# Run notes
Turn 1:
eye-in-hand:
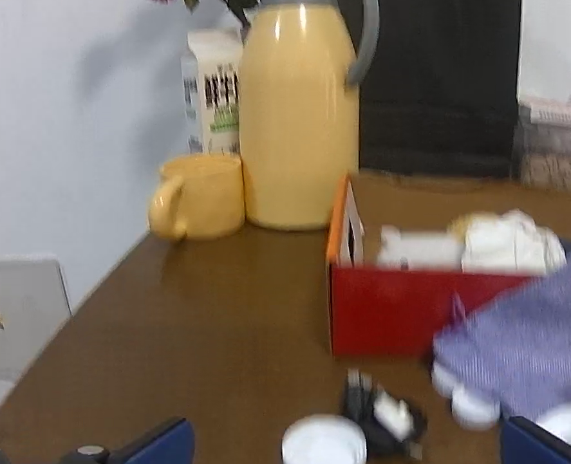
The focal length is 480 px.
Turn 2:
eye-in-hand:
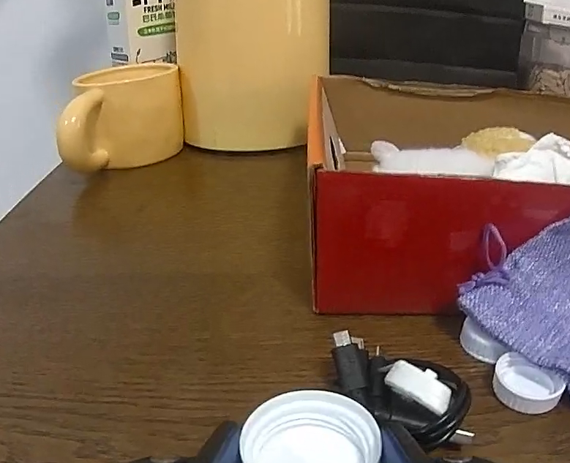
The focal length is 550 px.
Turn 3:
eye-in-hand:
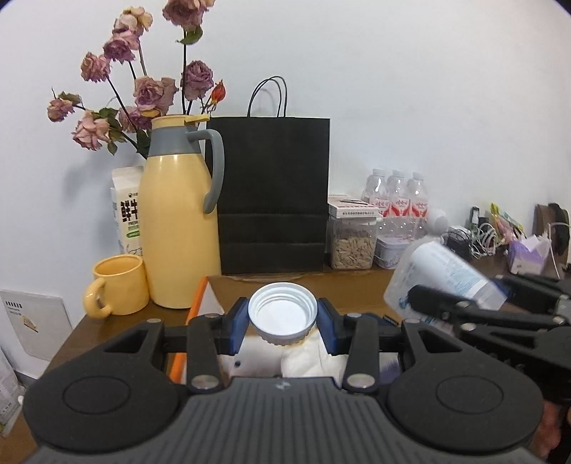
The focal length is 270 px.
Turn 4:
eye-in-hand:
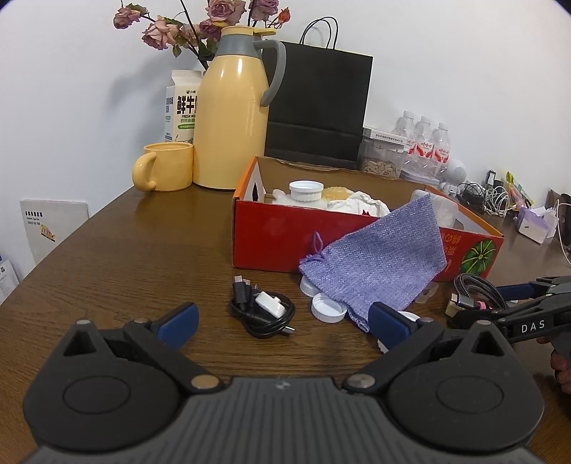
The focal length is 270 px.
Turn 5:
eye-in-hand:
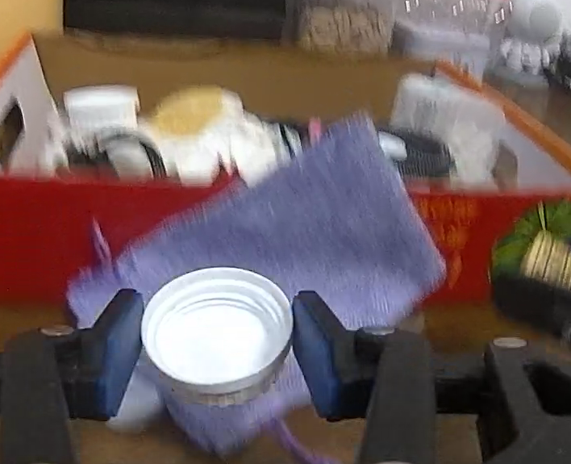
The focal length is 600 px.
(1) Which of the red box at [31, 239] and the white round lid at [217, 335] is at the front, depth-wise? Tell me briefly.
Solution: the white round lid
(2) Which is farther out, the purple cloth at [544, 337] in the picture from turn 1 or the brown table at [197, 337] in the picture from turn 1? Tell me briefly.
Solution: The brown table, I'd say.
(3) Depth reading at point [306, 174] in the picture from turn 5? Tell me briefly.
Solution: It's 230 mm away.
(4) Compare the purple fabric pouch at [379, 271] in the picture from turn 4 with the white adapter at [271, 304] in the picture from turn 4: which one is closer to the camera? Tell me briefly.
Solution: The white adapter, it seems.
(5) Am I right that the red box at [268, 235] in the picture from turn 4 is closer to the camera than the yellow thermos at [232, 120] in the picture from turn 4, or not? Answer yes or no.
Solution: yes
